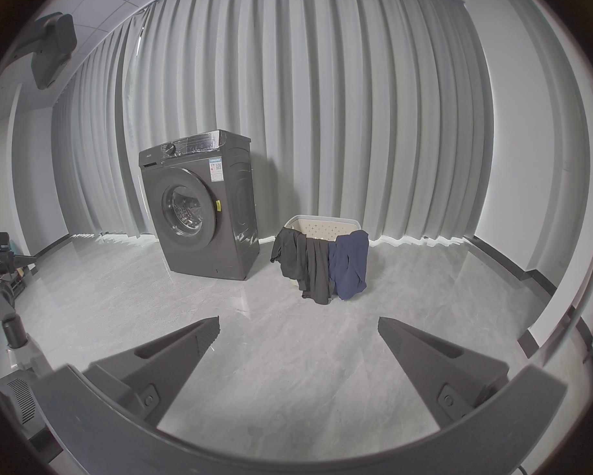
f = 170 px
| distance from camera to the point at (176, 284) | 94.4 cm |
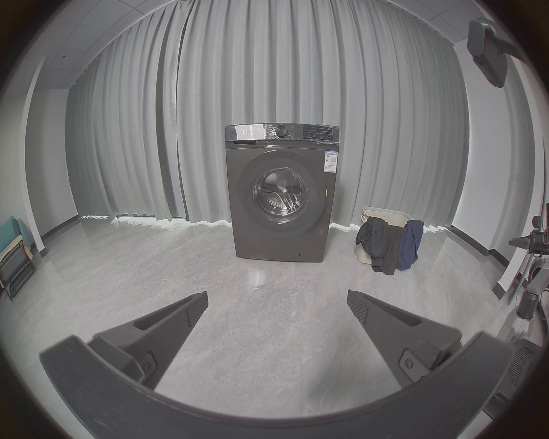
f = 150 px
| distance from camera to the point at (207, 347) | 46.1 cm |
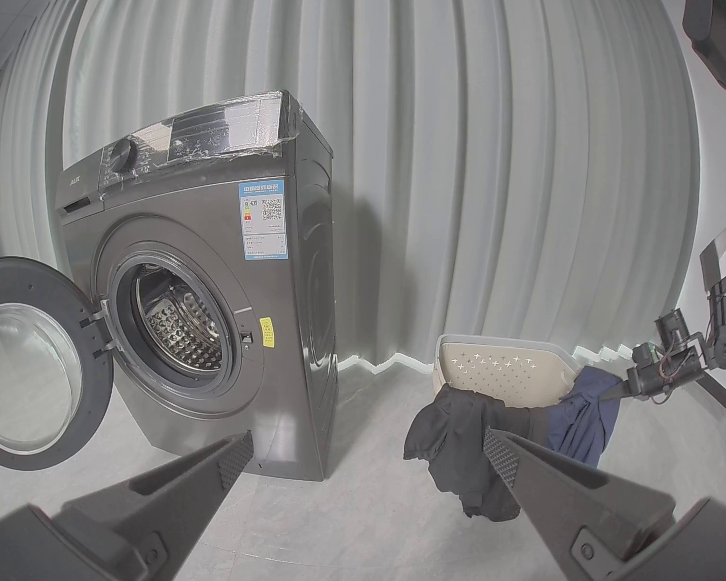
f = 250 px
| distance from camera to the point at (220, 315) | 38.6 cm |
